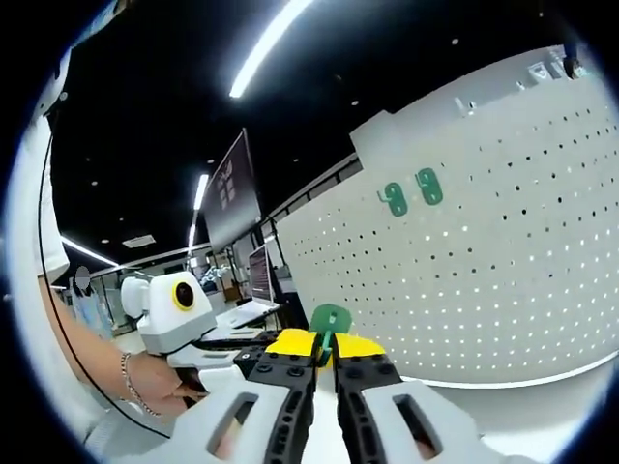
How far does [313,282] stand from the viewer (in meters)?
0.43

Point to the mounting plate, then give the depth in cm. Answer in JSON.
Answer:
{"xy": [484, 280], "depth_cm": 18.0}

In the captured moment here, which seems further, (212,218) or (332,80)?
(332,80)

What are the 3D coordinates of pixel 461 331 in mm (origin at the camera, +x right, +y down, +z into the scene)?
(190, 126, 206)

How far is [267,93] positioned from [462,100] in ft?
8.01

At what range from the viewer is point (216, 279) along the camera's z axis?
4356 mm

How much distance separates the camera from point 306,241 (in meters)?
0.42

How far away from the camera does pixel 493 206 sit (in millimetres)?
160

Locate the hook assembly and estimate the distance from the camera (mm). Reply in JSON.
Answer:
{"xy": [330, 320], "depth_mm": 125}

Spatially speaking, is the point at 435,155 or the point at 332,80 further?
the point at 332,80

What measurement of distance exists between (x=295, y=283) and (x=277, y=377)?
1.441ft

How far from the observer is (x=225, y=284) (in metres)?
4.44

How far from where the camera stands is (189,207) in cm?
360.7

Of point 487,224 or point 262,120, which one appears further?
point 262,120

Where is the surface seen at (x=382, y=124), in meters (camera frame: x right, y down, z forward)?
(0.866, -1.598, 2.470)

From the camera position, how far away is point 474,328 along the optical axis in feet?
0.63

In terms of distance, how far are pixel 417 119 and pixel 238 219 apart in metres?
2.75

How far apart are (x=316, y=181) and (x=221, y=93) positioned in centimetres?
290.5

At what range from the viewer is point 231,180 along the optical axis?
2.411 feet
